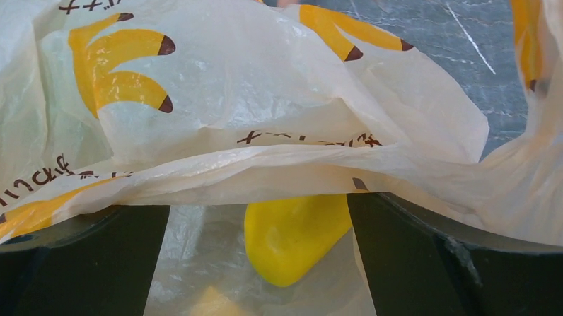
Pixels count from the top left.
Which horizontal direction in the frame should the gripper slide to get away from the bag at (232, 96)?
Options: left | right

right

Is the straight-line separation between the oblong yellow fruit at (296, 237) and the gripper's fingertips more than 2 centimeters?
Options: No | Yes

Yes

Which direction on screen, down or up, brings the oblong yellow fruit at (296, 237) to the bag at (232, 96)?
Options: down | up

up

